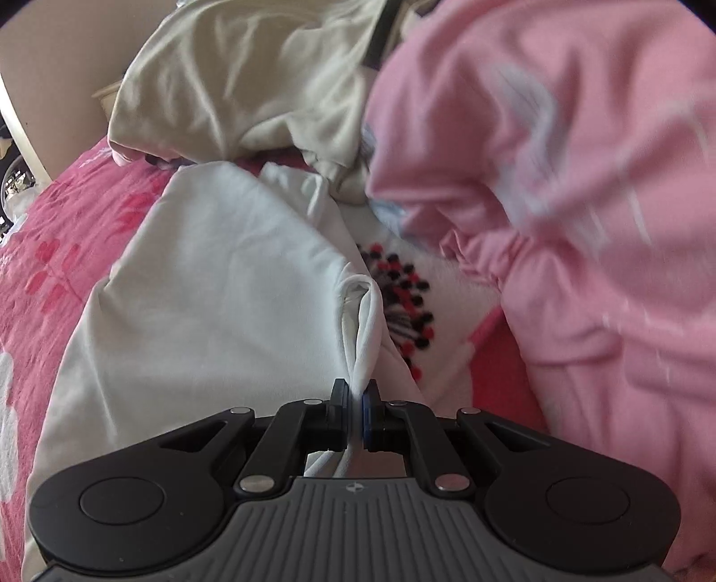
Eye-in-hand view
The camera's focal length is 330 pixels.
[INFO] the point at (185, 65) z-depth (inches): 11.5
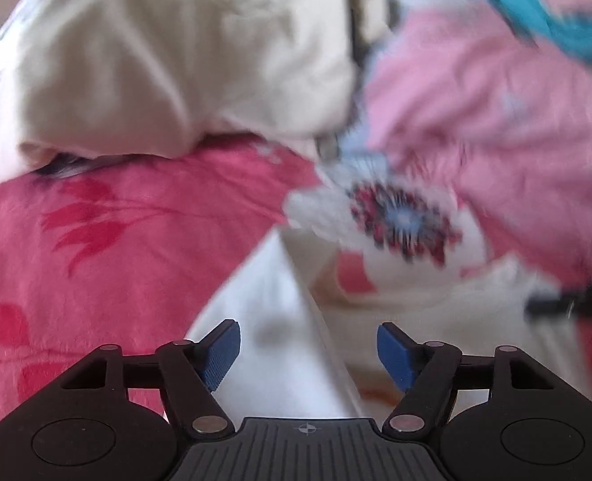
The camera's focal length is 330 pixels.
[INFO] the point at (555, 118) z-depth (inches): 9.1
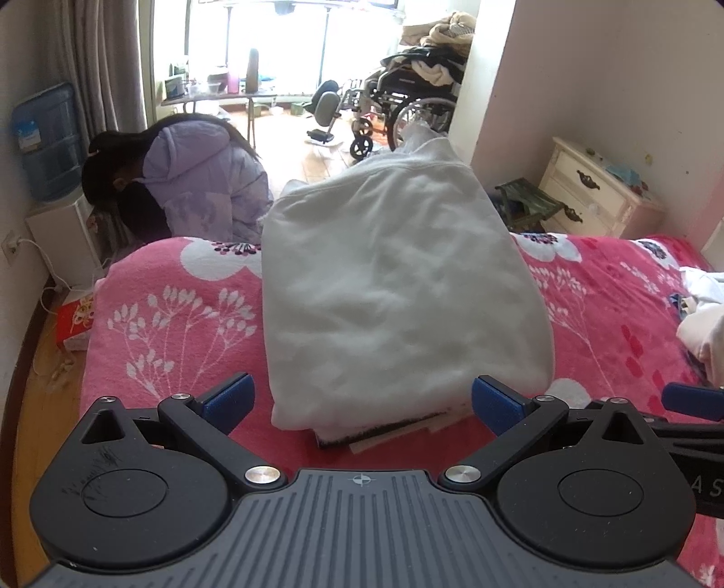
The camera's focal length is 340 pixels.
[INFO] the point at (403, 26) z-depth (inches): 56.9
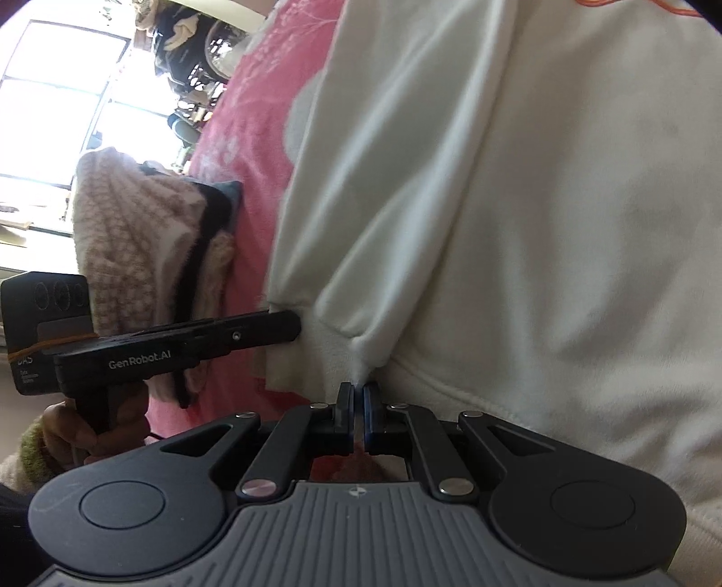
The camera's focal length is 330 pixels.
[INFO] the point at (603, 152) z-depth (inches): 3.5
